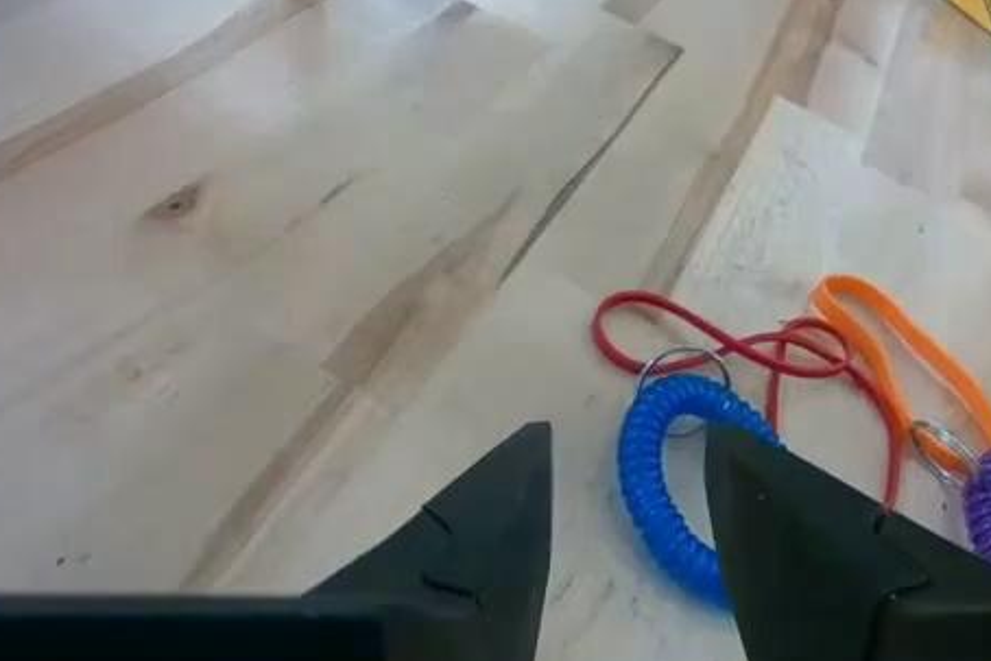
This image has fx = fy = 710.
fingertips to the blue coil @ column 682, row 393 (mm) ... 69
